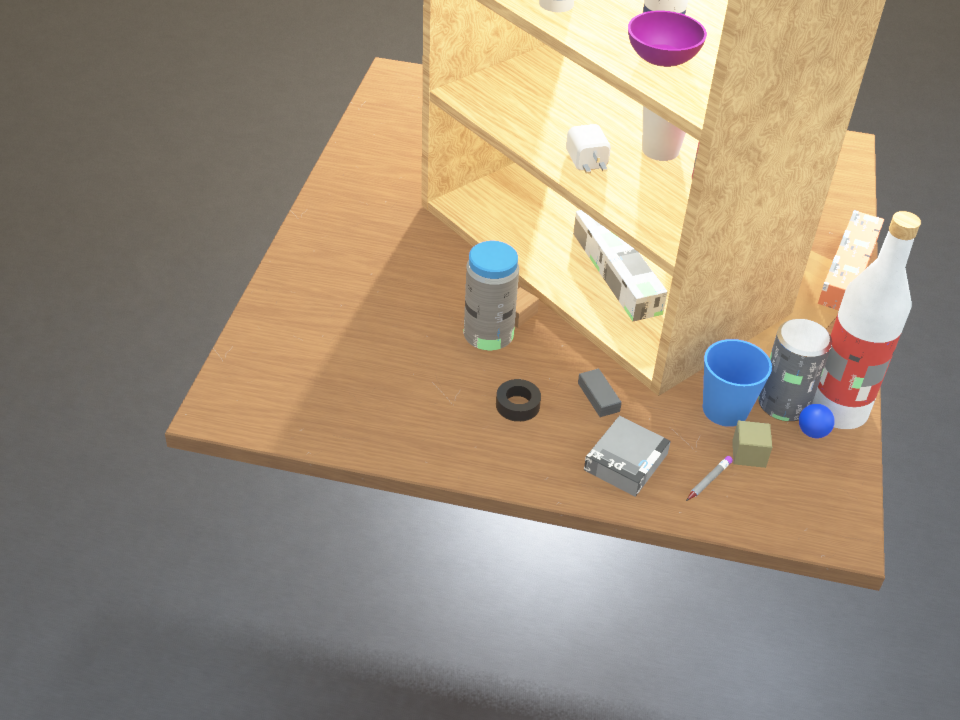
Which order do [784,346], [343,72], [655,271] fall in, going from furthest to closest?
1. [343,72]
2. [655,271]
3. [784,346]

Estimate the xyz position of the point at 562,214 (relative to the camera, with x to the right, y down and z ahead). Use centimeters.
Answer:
(12.2, -21.4, 178.1)

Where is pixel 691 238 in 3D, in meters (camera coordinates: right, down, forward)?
(0.239, -0.137, 1.364)

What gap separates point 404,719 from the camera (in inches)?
76.11

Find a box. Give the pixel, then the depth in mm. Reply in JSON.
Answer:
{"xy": [850, 257], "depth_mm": 1699}

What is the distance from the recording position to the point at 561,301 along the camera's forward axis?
1.64 m

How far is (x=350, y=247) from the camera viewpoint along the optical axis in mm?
1733

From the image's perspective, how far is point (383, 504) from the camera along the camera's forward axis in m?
2.24

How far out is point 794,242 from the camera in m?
1.54

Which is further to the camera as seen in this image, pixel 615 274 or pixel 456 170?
pixel 456 170

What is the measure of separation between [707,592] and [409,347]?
0.85 meters

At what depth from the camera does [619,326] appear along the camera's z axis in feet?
5.29

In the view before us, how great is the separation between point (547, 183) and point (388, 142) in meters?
0.47

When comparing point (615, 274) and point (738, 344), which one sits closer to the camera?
point (738, 344)

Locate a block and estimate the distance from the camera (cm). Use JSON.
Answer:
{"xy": [599, 392], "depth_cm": 151.9}

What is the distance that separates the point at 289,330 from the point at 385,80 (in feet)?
2.08

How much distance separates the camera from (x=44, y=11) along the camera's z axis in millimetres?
3482

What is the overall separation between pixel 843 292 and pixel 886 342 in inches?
9.81

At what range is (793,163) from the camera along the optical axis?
1.42m
